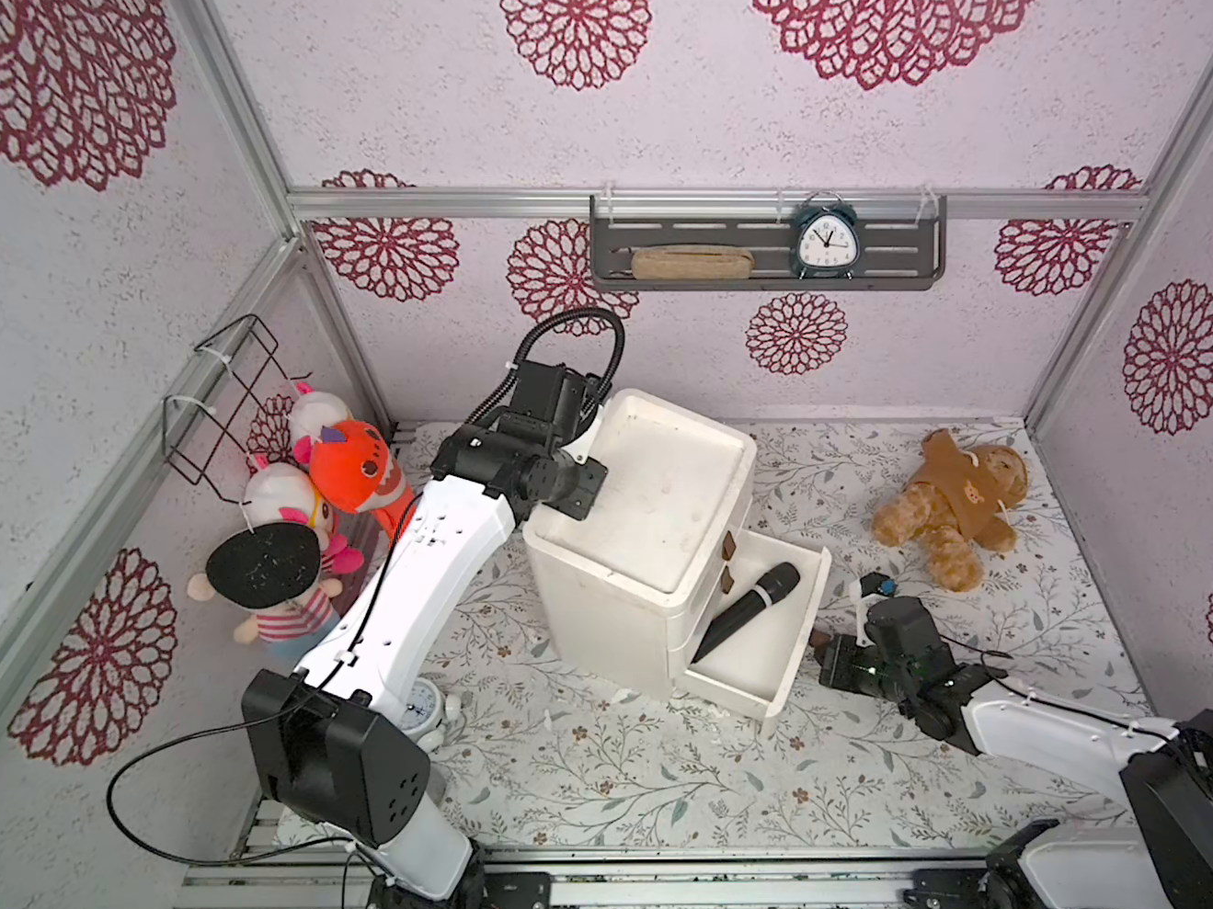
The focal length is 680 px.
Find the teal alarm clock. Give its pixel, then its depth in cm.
(827, 239), 91.5 cm
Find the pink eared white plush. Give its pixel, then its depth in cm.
(312, 411), 96.7 cm
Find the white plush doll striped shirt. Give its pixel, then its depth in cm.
(273, 492), 87.0 cm
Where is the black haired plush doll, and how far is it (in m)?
(270, 570), 0.780 m
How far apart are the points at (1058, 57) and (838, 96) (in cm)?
26.3
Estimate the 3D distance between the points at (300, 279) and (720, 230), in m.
0.623
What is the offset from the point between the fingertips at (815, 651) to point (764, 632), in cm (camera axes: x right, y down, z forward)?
-6.0, -1.1, 6.5
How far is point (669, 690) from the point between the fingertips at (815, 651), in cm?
20.2
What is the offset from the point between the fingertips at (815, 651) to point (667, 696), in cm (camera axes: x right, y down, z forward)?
-19.8, 5.9, -0.3
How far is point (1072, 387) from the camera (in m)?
1.176
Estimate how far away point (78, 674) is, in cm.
64.4
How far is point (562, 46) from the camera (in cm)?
81.2
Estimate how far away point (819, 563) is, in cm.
96.6
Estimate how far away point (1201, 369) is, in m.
0.896
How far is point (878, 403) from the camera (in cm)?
126.5
